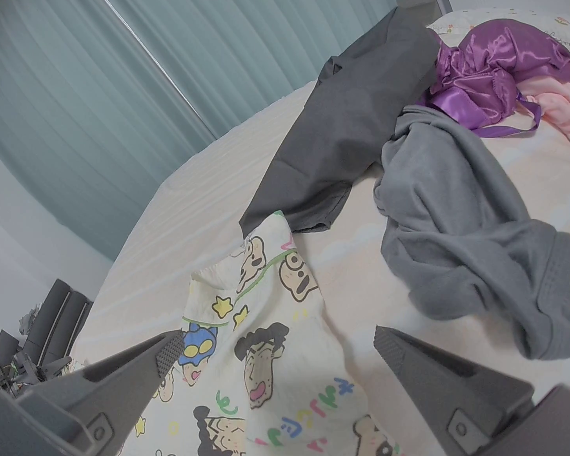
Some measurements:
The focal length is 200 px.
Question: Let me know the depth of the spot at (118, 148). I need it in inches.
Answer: The range from the camera to the spot at (118, 148) is 42.9 in.

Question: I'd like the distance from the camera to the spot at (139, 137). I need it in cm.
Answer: Seen from the camera, the spot at (139, 137) lies at a depth of 108.1 cm.

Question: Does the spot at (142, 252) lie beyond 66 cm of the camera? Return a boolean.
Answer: False

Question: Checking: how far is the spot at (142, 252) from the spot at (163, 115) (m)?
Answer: The distance of the spot at (142, 252) from the spot at (163, 115) is about 1.037 m.

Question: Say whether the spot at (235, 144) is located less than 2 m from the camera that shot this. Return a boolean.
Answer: True

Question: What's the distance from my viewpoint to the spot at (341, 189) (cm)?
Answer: Seen from the camera, the spot at (341, 189) lies at a depth of 20.0 cm.

